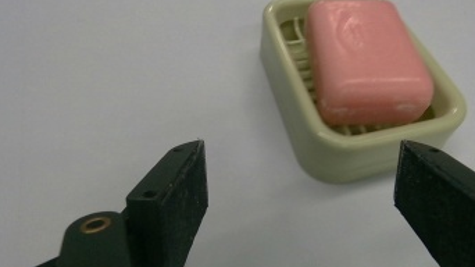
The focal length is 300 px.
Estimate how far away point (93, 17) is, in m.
0.233
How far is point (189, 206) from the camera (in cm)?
8.3
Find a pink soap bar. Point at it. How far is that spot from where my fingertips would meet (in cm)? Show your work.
Where the fingertips would meet: pixel (295, 163), depth ≈ 11.4 cm
Pink soap bar: pixel (370, 74), depth ≈ 14.2 cm
Forward = object depth - fingertip depth = 14.2 - 11.4 = 2.8 cm
Right of the fingertips ≈ 3.8 cm
Down from the fingertips ≈ -4.0 cm
Distance = √(forward² + right² + down²) = √(2.8² + 3.8² + (-4.0)²) = 6.2 cm
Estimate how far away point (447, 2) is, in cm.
25.5
